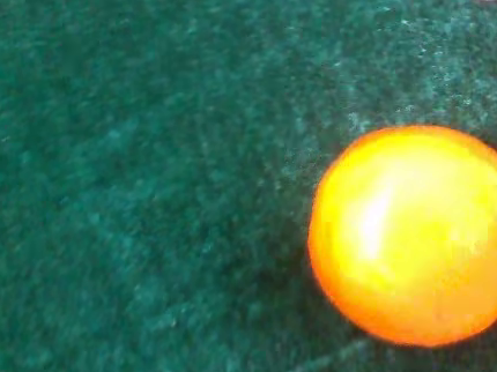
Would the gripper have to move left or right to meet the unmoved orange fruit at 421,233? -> right
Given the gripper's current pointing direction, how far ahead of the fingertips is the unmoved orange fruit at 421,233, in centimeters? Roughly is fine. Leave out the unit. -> 9
